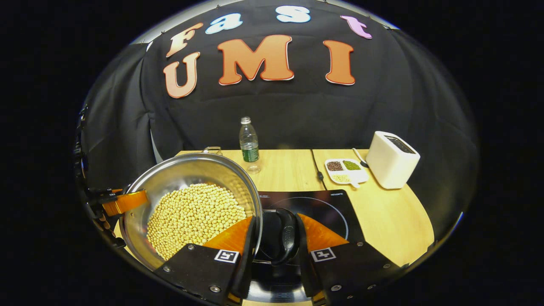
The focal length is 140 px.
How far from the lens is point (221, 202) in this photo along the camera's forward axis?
0.736 ft

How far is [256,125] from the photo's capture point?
2.300 feet

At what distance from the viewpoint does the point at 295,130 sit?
0.700 m

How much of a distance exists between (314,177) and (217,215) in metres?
0.385

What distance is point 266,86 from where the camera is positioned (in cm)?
58.4

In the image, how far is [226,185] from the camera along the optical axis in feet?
0.811

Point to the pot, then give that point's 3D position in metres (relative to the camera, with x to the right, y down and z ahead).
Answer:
(186, 172), at (-0.192, 0.042, 0.258)

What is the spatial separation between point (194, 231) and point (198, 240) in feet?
0.070

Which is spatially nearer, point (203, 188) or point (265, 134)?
point (203, 188)

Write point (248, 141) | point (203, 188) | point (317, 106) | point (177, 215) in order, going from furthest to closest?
point (317, 106)
point (248, 141)
point (203, 188)
point (177, 215)

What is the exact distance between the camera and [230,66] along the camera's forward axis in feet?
1.706

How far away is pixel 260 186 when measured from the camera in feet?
1.550

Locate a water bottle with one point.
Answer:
[248,142]

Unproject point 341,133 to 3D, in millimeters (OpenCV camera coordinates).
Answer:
(385, -143, 680)

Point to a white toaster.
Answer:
(392,159)

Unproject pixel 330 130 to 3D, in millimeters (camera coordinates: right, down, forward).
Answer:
(309, -159, 677)

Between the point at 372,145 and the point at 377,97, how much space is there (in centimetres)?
37.3

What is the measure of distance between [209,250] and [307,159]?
22.94 inches

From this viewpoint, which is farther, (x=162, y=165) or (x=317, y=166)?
(x=317, y=166)

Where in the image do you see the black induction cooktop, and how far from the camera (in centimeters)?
(323, 203), 31.1 centimeters

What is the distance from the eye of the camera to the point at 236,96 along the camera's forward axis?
24.24 inches
